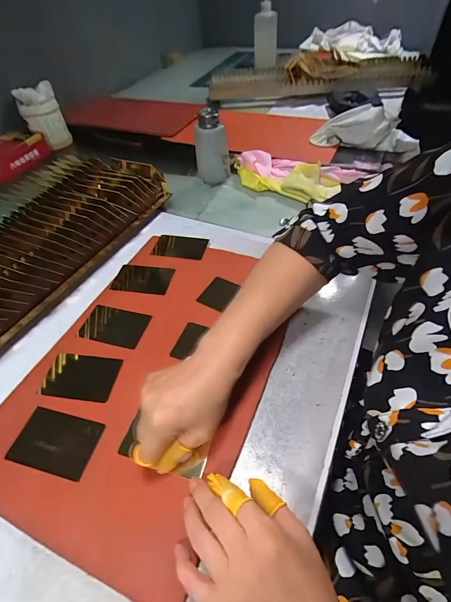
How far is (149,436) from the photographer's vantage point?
245mm

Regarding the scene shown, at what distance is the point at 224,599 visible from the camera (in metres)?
0.197

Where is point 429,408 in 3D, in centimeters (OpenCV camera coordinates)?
(12.5, 6.6, 18.7)

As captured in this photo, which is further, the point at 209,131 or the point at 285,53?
the point at 285,53

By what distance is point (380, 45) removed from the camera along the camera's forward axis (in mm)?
982

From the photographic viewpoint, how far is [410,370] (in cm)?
20.9

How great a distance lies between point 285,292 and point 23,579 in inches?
12.79

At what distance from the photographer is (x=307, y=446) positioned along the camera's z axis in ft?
0.958

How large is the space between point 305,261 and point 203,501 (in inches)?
8.94

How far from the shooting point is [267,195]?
0.587 m

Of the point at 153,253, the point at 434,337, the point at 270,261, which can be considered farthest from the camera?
the point at 153,253

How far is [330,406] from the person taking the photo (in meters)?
0.317

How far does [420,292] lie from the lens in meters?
0.230

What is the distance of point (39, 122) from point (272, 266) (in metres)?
0.841

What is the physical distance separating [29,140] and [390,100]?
3.021ft

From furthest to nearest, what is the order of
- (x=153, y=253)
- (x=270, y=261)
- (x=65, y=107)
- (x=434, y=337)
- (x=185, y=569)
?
(x=65, y=107)
(x=153, y=253)
(x=270, y=261)
(x=185, y=569)
(x=434, y=337)

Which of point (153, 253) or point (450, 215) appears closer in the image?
point (450, 215)

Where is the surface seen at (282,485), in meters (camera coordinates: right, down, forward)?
(0.051, 0.164, 0.273)

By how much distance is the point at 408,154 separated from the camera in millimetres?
639

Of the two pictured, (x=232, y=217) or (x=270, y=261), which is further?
(x=232, y=217)

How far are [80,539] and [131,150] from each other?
846mm

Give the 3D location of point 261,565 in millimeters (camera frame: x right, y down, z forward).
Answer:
(24, 172, 198)

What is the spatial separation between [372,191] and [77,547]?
0.393 metres
